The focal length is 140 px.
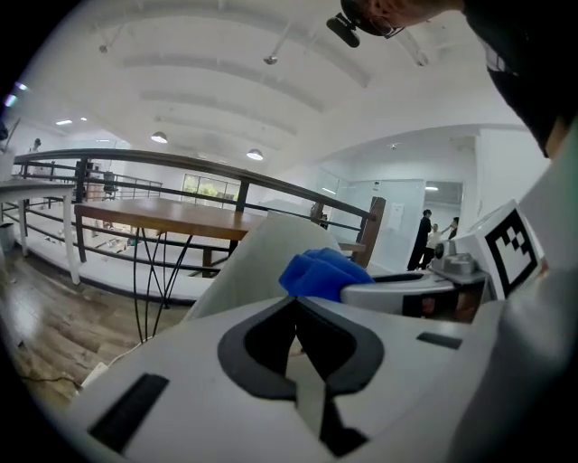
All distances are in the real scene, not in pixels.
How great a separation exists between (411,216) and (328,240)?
352.2cm

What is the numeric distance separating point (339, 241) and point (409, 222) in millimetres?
3353

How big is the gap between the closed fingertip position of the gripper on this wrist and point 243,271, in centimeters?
18.0

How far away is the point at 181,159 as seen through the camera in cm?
65.1

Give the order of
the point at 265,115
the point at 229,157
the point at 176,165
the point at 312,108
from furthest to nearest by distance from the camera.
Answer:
the point at 229,157 > the point at 265,115 > the point at 312,108 > the point at 176,165

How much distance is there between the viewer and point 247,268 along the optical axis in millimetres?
262

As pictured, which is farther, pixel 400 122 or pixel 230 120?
pixel 230 120

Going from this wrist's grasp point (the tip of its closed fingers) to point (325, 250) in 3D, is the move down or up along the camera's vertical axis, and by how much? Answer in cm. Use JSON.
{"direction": "up", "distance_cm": 2.8}

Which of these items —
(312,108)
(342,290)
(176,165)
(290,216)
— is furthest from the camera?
(312,108)

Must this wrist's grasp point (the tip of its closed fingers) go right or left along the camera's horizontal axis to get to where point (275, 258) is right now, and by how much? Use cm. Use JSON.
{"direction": "left", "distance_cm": 4.5}

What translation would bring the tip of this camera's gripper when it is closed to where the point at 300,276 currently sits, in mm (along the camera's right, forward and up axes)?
(1, 30, 6)

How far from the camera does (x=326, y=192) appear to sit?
160.41 inches

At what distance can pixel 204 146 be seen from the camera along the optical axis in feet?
13.732

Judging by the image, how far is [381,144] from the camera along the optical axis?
5.418ft

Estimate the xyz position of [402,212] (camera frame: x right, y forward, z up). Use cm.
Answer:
(270.1, 279.7, 45.0)

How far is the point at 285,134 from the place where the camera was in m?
3.905

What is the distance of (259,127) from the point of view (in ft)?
12.085

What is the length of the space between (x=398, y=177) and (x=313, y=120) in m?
2.684

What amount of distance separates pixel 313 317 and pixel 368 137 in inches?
96.89

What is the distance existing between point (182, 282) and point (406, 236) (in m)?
3.998

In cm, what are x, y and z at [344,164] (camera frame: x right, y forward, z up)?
(157.1, 369.3, 200.9)

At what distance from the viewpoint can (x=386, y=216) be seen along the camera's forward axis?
3.146m

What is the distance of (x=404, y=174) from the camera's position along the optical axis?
271.3 cm

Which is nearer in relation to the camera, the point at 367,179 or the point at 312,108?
the point at 312,108

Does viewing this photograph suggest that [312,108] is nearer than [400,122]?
No

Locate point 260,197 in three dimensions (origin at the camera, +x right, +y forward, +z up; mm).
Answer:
(-1342, 5681, 1450)

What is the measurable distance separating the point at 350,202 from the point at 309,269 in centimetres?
452.1
